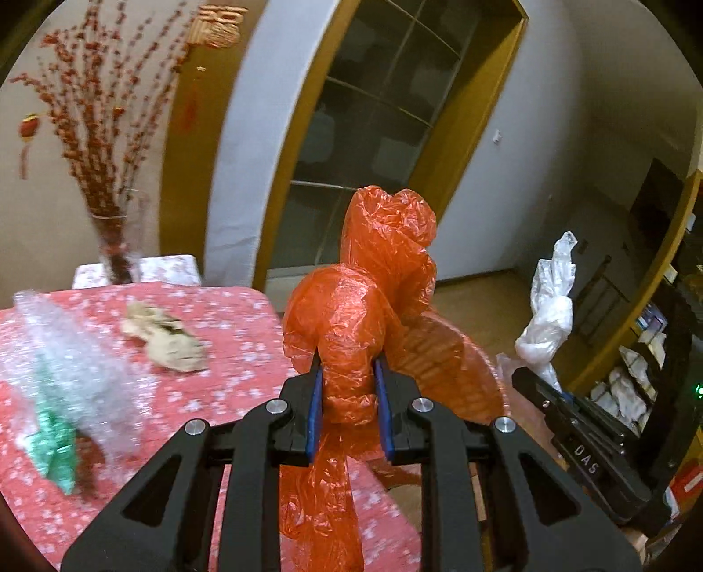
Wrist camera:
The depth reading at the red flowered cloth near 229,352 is 10.2in.
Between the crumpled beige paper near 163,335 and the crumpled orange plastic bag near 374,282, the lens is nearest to the crumpled orange plastic bag.
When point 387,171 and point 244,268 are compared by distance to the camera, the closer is point 244,268.
